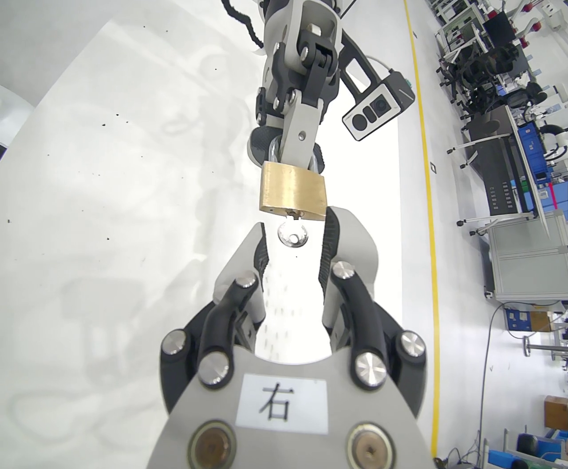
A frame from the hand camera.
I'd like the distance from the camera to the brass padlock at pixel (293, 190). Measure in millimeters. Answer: 136 millimeters
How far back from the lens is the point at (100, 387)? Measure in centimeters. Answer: 17.6 centimeters
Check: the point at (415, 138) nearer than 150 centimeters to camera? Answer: no
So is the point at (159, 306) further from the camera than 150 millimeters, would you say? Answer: yes
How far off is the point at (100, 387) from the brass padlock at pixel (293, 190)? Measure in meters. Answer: 0.256 meters
